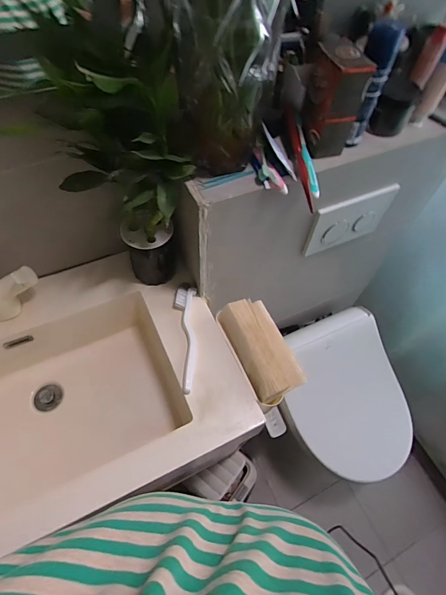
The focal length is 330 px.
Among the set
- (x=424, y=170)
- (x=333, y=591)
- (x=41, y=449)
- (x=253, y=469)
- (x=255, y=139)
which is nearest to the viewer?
(x=333, y=591)

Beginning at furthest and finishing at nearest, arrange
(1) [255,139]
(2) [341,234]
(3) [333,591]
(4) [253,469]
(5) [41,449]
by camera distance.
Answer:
(4) [253,469] > (2) [341,234] > (5) [41,449] > (1) [255,139] > (3) [333,591]

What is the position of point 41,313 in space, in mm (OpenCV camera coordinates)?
(-407, 35, 746)

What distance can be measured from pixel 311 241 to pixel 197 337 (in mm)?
350

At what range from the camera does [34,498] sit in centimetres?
66.1

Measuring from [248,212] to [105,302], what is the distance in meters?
0.384

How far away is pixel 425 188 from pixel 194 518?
0.996 meters

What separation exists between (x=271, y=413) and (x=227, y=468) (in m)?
0.232

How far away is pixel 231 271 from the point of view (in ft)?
2.464

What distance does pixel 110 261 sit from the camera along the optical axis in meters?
0.796

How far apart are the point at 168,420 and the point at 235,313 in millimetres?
288

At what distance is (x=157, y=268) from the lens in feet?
2.426

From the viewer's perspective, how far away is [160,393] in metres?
0.777

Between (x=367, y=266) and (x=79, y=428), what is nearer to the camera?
(x=79, y=428)

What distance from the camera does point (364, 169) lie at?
1.122 metres

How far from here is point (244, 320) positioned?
700 millimetres

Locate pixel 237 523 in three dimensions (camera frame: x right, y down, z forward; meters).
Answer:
(0.013, 0.199, 0.293)

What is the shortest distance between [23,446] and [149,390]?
28.3 centimetres

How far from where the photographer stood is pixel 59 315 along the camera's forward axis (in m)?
0.751

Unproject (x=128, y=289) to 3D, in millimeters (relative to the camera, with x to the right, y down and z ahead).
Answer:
(-221, -18, 779)

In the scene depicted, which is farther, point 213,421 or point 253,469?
point 253,469

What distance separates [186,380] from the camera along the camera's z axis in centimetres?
64.9

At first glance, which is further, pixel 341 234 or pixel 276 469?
pixel 276 469
